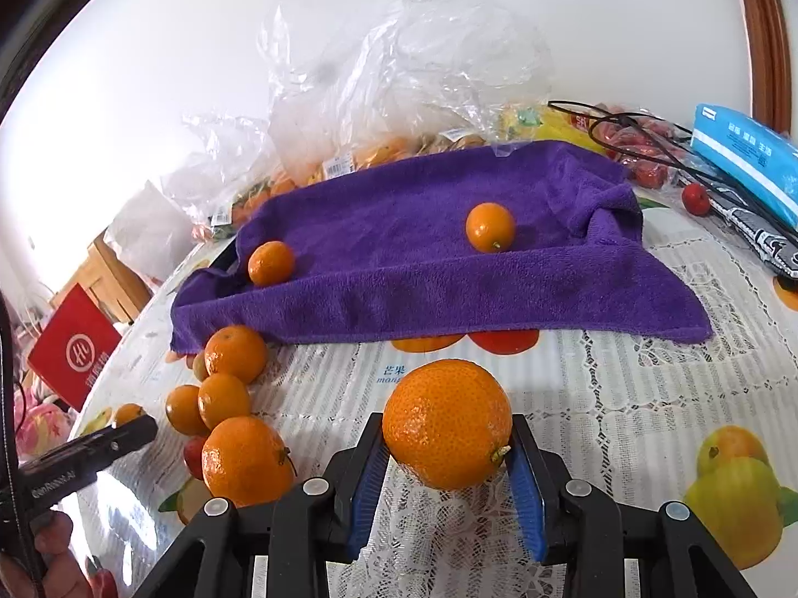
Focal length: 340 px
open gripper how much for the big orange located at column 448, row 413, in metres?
0.041 m.
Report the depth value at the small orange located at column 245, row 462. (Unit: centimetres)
11.0 cm.
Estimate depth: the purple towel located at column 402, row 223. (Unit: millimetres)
276 mm.
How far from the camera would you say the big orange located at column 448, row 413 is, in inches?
3.9 in.
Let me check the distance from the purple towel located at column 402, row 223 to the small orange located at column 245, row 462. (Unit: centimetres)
22.5 cm.
